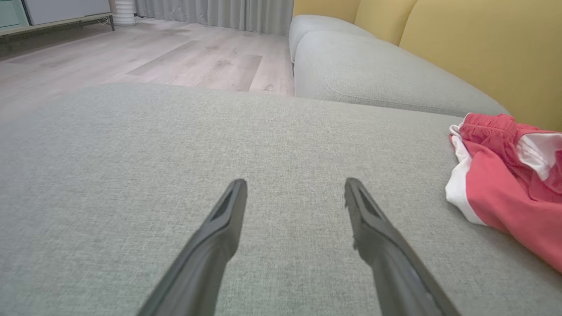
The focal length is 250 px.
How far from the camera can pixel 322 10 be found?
97.69 inches

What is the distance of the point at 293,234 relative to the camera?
17.1cm

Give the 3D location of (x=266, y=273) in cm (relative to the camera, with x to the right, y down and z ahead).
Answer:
(-0.8, 7.0, 14.9)

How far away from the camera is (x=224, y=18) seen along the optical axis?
3310mm

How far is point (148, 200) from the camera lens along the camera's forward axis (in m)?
0.186

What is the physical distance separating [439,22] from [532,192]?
1.212 meters

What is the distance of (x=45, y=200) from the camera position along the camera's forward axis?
0.180m

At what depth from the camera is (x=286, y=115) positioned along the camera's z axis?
326mm

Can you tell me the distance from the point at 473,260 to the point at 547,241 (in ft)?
0.168

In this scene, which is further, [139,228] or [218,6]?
[218,6]

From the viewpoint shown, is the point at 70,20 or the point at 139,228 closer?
the point at 139,228

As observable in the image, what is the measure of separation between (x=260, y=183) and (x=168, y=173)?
7.7cm

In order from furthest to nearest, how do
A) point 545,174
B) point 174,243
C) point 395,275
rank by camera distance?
point 545,174 > point 174,243 > point 395,275

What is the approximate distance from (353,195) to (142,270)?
0.131m

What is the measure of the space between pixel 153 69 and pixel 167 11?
89.35 inches

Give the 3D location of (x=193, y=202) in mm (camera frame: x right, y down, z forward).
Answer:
(-65, 33, 187)

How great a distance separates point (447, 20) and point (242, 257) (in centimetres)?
133.6

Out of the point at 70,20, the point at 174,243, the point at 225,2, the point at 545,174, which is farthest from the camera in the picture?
the point at 225,2

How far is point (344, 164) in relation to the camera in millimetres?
241

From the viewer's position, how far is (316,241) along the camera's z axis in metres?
0.168

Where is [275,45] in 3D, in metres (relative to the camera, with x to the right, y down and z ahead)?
(-0.051, -1.241, 2.764)

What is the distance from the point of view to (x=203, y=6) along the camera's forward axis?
10.635 feet

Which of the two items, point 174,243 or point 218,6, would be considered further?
point 218,6
